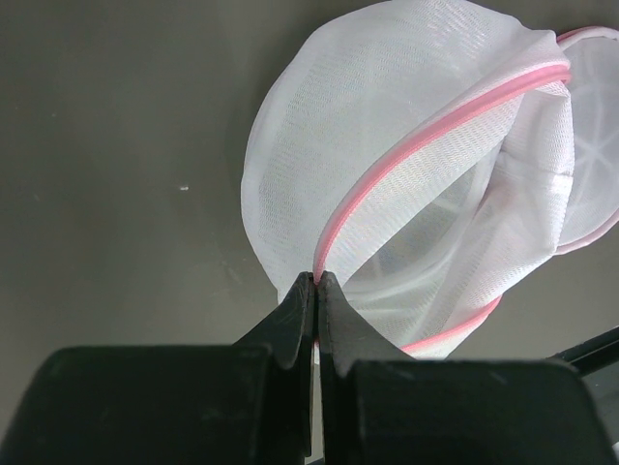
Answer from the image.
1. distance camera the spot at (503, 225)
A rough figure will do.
The spot at (503, 225) sits about 206 mm away.
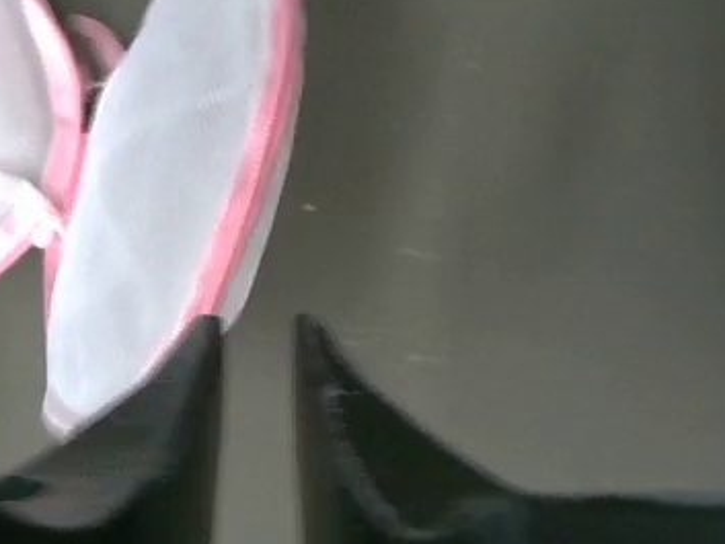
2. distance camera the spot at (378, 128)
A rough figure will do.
The spot at (378, 128) sits about 303 mm away.
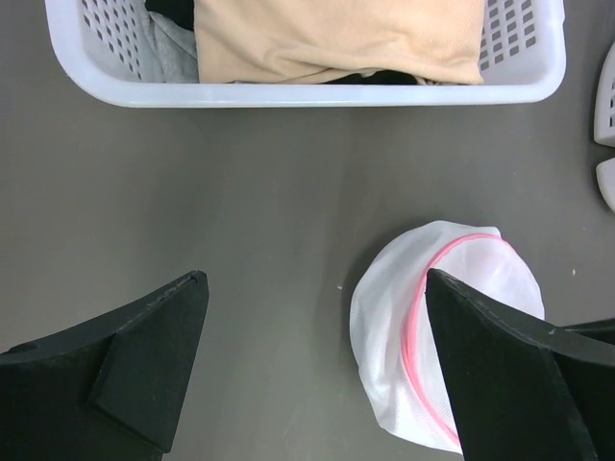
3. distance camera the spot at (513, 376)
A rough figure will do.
The spot at (513, 376) sits about 82 mm away.
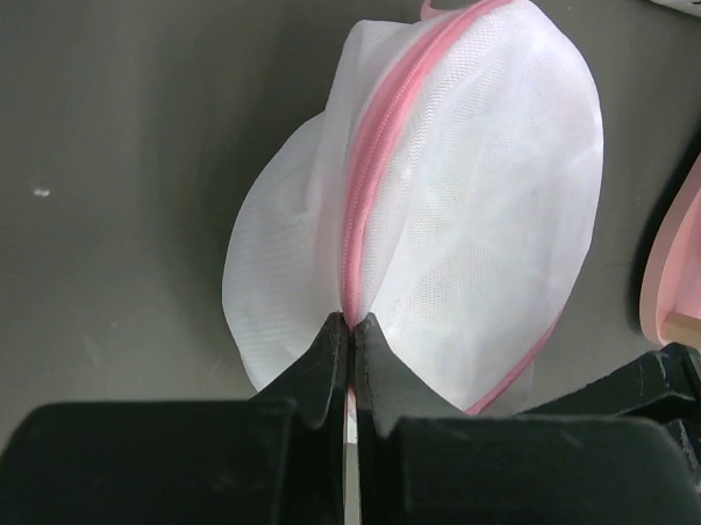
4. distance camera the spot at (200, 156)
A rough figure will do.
The spot at (200, 156) sits about 173 mm away.
